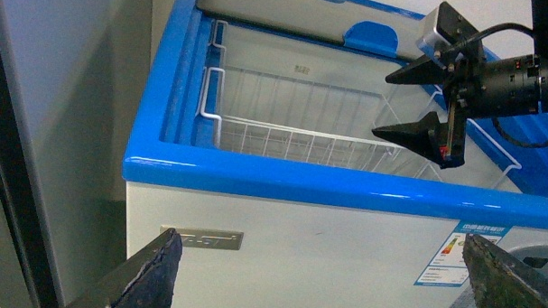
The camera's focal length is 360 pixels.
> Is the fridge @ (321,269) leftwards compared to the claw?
No
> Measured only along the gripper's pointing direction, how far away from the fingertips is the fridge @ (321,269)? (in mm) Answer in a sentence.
For the fingertips to be even with the fridge @ (321,269), the arm must advance 187 mm.
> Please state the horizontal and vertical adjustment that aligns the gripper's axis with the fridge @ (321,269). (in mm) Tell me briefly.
It's 26 mm right and 202 mm down.
